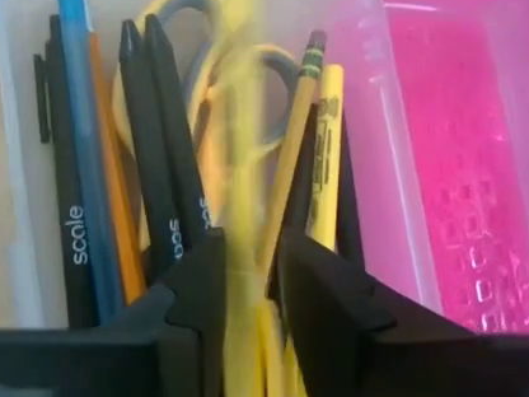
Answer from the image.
From the end effector fingertips to the black pen @ (137, 76) it is 65 mm.
Seen from the gripper's frame, the fingertips reach the blue pen @ (75, 17) by moving 54 mm to the left, 61 mm up and 46 mm forward.
